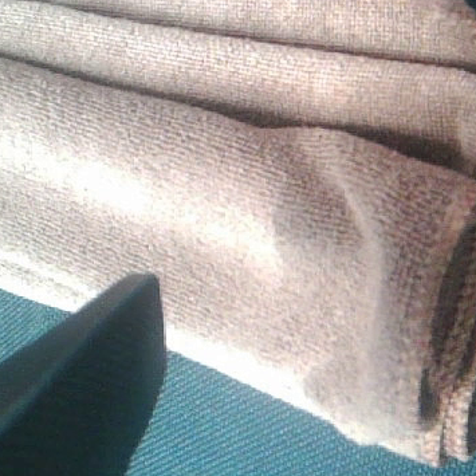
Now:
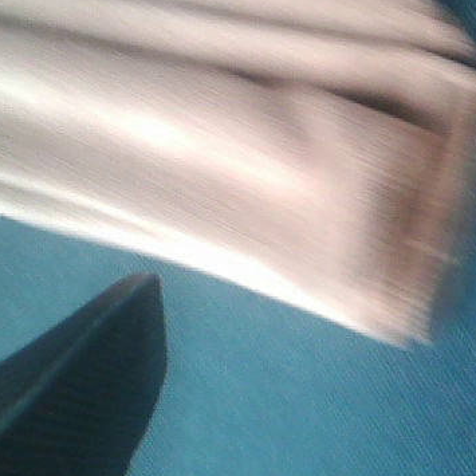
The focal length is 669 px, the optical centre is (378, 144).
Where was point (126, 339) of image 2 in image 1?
on the gripper
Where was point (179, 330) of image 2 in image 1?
hidden
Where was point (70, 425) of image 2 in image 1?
on the gripper
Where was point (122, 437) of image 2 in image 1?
on the gripper
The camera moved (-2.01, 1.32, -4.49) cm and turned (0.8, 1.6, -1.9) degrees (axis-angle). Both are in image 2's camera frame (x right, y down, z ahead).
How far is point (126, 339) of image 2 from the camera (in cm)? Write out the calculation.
Match in image 1: it moves with the camera, so can't triangulate
Depth ~ 10.3 cm
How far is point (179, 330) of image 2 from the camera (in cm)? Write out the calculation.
Match in image 1: hidden, so can't triangulate
Depth ~ 25.8 cm
